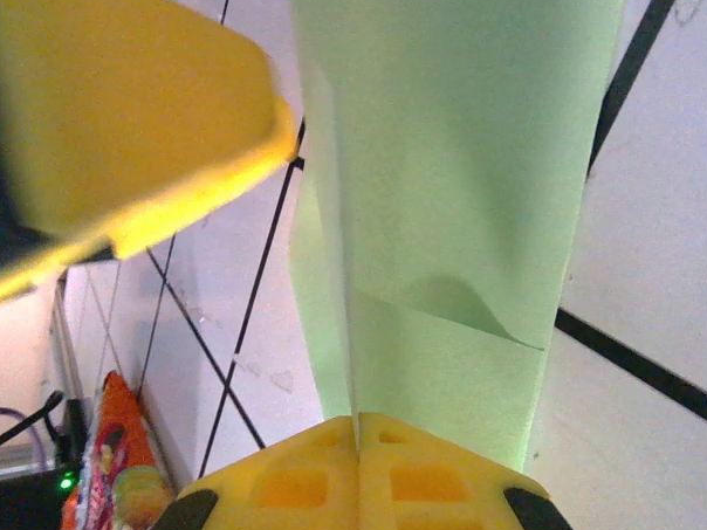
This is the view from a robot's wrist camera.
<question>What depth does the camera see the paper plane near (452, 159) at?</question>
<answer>10.8 centimeters.</answer>
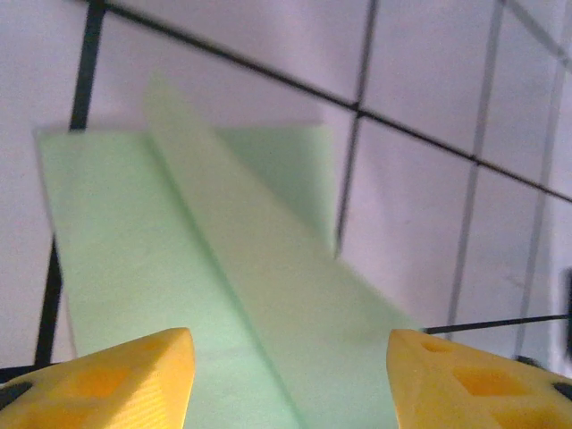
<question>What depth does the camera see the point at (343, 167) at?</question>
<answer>14.9 centimeters.</answer>
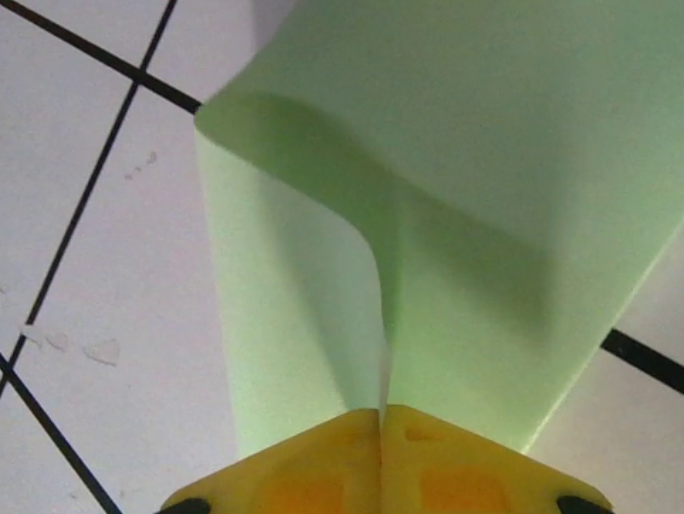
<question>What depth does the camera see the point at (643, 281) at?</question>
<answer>8.8 centimeters.</answer>
